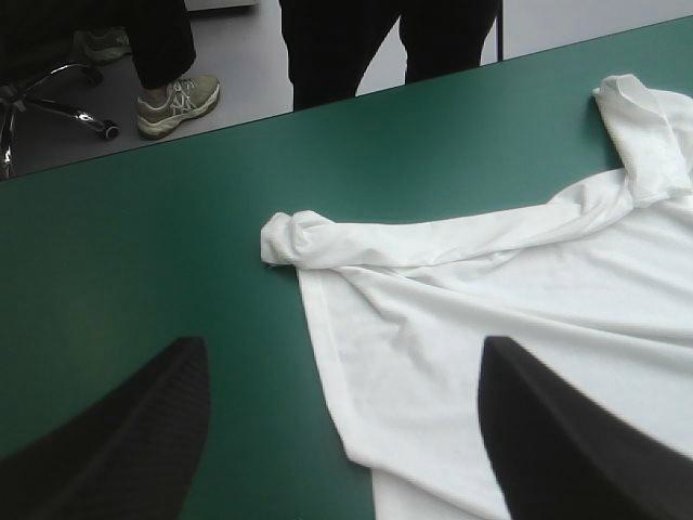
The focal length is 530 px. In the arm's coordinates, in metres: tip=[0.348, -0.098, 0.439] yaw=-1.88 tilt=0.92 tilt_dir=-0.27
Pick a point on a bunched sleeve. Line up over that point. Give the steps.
Bunched sleeve: pixel (298, 239)
Spot straight below the gripper: (376, 510)
Offset right in the image ~ -0.062 m
Offset up in the image ~ 0.234 m
Image right, in the arm's axes = (cos(yaw), sin(yaw)) = (cos(-1.88), sin(-1.88)) = (-0.304, -0.953)
Image up, in the arm's axes = (-sin(yaw), cos(yaw)) = (0.953, -0.304)
Move = offset right * image right + offset up * image up = -0.062 * (-0.304, -0.953) + 0.234 * (0.953, -0.304) = (0.242, -0.012) m
Target = tip + move = (0.348, -0.098) + (0.242, -0.012) = (0.590, -0.110) m
Distance to move = sqrt(0.242**2 + (-0.012)**2) = 0.242 m
Lined up before the move (within 0.02 m)? 0.242 >= 0.02, so no
